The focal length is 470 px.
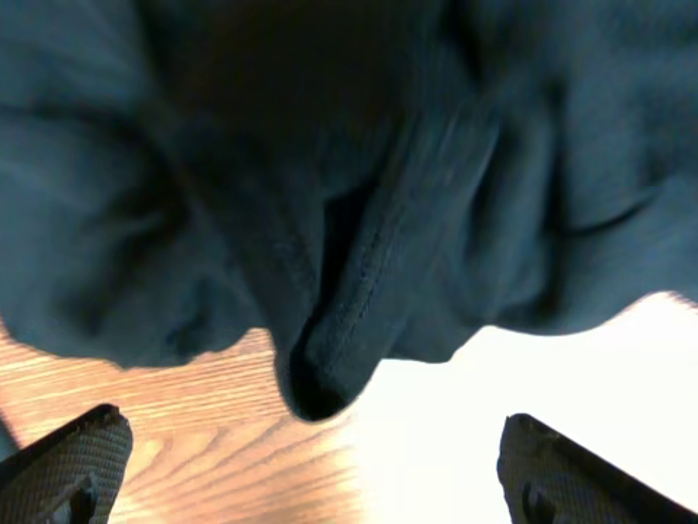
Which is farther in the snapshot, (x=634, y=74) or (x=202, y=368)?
(x=202, y=368)

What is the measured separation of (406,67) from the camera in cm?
14.4

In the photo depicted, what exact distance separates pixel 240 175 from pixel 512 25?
94mm

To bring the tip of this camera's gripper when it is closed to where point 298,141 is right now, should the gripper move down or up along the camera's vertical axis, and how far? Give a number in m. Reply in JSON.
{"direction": "up", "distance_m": 0.073}

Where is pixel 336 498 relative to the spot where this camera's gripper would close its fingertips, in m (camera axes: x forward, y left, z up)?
(0.159, -0.001, -0.094)

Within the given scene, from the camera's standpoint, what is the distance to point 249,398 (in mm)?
219

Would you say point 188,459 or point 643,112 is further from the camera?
point 188,459

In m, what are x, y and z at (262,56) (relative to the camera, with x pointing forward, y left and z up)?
(0.145, 0.027, 0.064)

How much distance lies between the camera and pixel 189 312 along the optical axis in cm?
18.1

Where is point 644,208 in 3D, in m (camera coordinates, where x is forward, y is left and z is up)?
(0.164, -0.099, 0.018)

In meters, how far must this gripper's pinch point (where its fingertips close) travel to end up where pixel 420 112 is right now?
0.099

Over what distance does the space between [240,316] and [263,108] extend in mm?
83

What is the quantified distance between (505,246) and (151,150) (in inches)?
4.95

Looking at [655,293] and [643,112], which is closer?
[643,112]

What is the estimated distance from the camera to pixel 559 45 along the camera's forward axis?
14.3 centimetres

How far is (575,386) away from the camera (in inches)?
8.33

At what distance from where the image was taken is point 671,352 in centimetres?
20.2

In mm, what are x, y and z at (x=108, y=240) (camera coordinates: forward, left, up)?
(169, 89, 8)

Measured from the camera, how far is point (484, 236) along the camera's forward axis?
0.163 m

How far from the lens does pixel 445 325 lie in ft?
0.598

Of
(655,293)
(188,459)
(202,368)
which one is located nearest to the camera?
(655,293)

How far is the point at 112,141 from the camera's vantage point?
6.22 inches

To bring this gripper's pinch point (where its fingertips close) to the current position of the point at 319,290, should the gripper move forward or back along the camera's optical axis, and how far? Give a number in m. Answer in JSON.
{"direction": "forward", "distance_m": 0.070}

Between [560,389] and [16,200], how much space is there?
23.5 cm

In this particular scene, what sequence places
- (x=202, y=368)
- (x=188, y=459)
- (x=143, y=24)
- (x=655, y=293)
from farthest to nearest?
(x=188, y=459) → (x=202, y=368) → (x=655, y=293) → (x=143, y=24)

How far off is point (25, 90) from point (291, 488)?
0.722 ft

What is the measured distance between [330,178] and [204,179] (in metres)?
0.043
